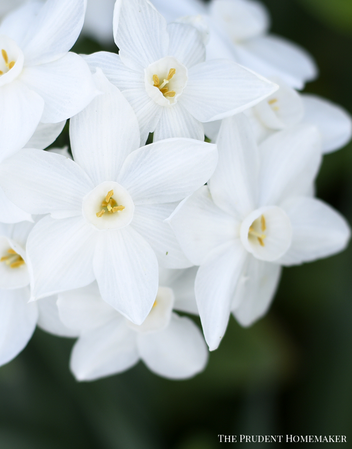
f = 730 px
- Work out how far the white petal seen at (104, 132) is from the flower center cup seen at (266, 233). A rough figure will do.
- 0.03 meters
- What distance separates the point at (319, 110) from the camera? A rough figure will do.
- 0.13 meters
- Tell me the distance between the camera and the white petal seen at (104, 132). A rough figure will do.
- 0.10 meters
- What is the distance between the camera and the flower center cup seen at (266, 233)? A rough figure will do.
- 0.11 meters
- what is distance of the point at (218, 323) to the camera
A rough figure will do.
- 0.10 meters
